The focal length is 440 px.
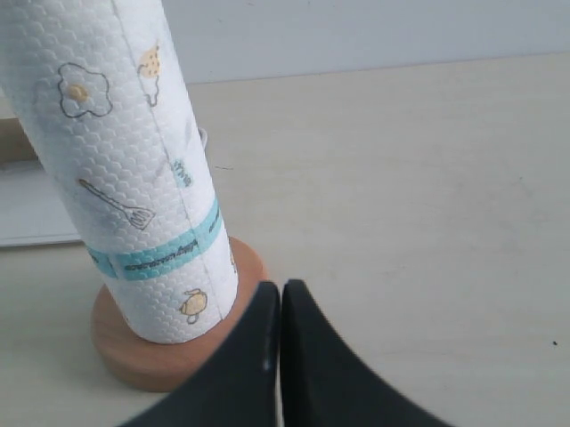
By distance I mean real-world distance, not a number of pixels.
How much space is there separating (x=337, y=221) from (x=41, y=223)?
290 mm

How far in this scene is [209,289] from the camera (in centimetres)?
25.4

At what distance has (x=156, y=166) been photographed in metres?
0.19

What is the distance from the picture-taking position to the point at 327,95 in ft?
1.97

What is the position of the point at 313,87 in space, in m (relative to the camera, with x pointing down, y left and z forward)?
(-0.153, -0.042, 0.623)

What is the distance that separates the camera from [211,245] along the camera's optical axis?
241 millimetres

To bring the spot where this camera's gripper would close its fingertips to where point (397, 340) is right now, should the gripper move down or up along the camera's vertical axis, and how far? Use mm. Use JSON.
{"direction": "down", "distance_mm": 63}

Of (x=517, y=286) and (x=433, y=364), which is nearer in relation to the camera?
(x=433, y=364)

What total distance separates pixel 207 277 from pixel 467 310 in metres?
0.18

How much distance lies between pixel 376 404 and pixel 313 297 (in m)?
0.27

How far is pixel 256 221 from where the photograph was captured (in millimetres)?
402

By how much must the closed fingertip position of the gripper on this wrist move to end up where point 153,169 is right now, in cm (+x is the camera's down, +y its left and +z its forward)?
(-4.3, 5.6, 7.3)

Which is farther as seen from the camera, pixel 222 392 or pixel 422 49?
pixel 422 49

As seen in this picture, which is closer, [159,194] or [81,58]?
[81,58]

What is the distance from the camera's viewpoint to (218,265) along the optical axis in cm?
25.4

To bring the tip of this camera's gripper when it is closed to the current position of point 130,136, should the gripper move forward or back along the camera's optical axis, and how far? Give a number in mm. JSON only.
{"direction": "forward", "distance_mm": 60}

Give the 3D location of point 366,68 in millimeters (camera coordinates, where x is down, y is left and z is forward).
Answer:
(-188, -123, 651)

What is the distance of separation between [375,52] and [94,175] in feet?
1.76

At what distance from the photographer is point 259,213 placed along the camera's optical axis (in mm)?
412

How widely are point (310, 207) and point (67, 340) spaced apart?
0.22 m

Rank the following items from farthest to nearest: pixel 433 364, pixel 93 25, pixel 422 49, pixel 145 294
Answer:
pixel 422 49, pixel 433 364, pixel 145 294, pixel 93 25

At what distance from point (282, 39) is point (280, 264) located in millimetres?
395

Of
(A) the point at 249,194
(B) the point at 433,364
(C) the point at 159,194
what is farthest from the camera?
(A) the point at 249,194

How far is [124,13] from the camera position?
0.520 ft

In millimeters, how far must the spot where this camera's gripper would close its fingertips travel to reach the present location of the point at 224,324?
173

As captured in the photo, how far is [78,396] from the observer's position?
11.22 inches

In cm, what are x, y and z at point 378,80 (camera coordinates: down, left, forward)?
(-16.1, -13.3, 61.5)
